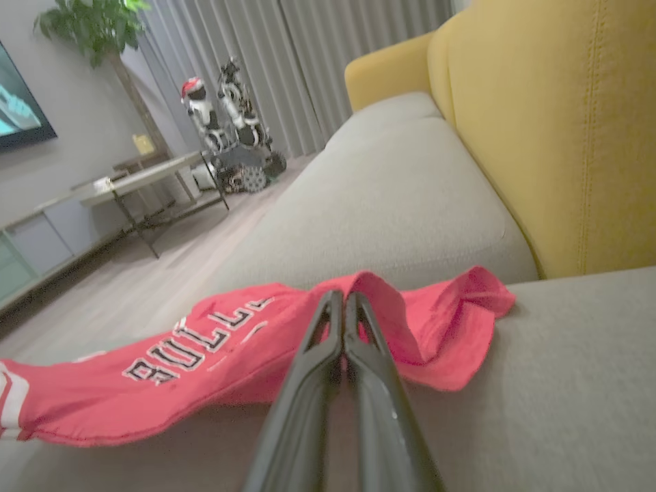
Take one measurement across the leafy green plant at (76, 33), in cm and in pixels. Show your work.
Physical size: about 68.2 cm
Edges: (42, 33), (138, 33)
Size in pixels = 138 - 42 = 96 px
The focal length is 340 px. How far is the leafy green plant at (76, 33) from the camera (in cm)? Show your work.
Depth = focal length * physical size / size in pixels = 340 * 68.2 / 96 = 241.5 cm
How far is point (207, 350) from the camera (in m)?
0.304
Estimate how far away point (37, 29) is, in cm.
236.1
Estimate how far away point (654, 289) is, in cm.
27.4
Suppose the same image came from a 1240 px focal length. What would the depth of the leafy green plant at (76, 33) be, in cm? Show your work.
Depth = focal length * physical size / size in pixels = 1240 * 68.2 / 96 = 880.9 cm
